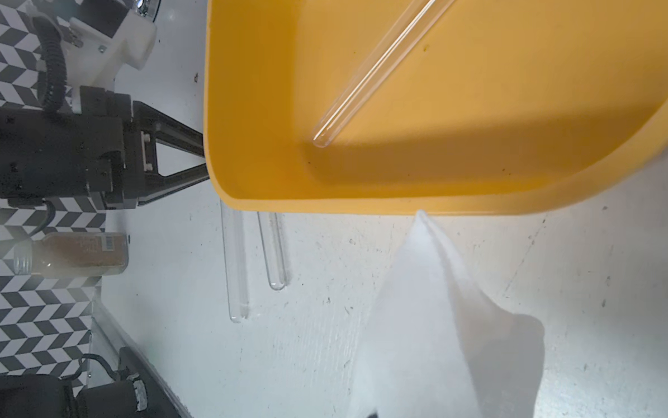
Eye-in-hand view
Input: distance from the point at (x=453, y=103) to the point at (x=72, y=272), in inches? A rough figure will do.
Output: 22
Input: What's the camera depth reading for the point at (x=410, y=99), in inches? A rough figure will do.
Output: 8
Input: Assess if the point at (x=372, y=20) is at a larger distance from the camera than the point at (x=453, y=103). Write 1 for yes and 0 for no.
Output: 1
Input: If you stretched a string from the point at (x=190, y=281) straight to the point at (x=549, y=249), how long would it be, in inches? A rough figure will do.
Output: 14
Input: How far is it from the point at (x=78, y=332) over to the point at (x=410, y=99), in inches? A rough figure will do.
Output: 30
